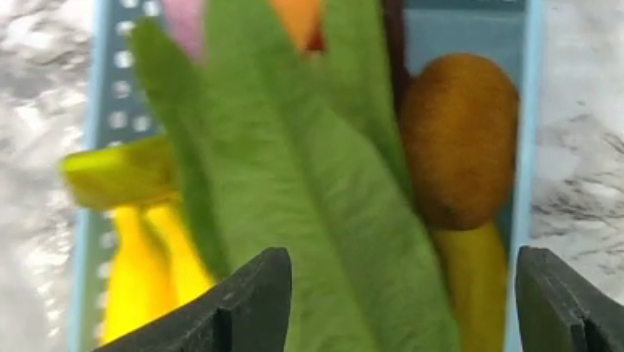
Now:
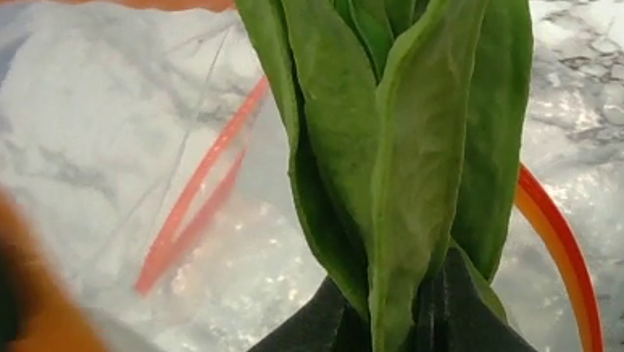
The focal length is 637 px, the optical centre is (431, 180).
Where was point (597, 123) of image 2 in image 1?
hidden
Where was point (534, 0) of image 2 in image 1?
[20, 18]
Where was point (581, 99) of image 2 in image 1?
[76, 85]
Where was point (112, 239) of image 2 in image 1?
out of view
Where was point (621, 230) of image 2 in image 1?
hidden
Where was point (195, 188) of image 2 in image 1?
out of view
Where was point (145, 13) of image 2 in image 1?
out of view
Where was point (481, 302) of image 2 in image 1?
on the gripper
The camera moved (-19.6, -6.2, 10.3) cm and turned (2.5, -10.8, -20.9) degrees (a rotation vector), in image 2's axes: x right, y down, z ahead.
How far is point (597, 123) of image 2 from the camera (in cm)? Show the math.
Match in image 1: hidden, so can't triangulate
Estimated depth ~ 33.0 cm
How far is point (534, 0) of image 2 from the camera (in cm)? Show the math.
Match in image 1: (20, 18)
Lens distortion: too large to triangulate
Estimated depth ~ 35.7 cm
